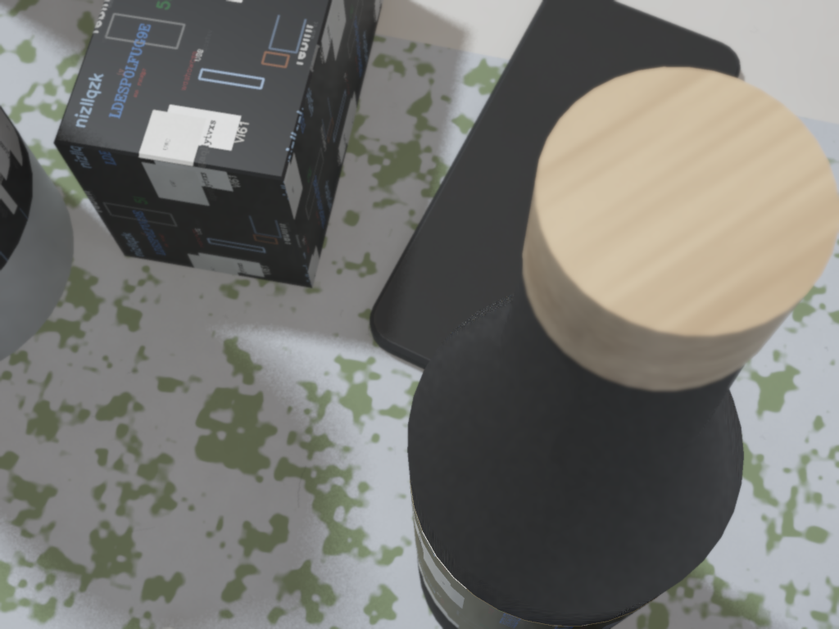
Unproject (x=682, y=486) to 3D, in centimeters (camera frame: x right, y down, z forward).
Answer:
(3.9, 2.5, 16.1)

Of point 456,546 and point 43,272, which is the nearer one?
point 456,546

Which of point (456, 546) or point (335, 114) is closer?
point (456, 546)

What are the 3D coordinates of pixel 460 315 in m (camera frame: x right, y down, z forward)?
(0.013, 0.000, 0.343)

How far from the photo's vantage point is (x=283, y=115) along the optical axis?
0.966 ft

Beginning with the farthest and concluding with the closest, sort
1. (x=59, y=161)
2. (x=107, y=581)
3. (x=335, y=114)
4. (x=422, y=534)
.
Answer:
(x=59, y=161) → (x=335, y=114) → (x=107, y=581) → (x=422, y=534)

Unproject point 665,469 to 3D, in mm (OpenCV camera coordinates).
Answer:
(35, 22, 154)

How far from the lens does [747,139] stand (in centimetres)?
11.0

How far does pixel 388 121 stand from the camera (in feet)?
1.24

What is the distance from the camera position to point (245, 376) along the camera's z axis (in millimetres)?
345

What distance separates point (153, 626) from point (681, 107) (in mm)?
256

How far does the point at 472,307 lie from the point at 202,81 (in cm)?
10.8

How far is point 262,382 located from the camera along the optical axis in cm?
34.5

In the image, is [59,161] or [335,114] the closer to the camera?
[335,114]

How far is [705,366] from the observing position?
4.40 inches

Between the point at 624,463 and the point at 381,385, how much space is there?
0.20m

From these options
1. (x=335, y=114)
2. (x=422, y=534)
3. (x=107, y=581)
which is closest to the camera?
(x=422, y=534)

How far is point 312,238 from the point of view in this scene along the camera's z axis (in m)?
0.34

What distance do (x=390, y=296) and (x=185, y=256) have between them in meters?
0.07

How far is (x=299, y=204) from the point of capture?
0.31 m

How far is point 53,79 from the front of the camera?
15.25 inches

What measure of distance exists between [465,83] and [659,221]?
287 mm

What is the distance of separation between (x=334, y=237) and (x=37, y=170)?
95mm
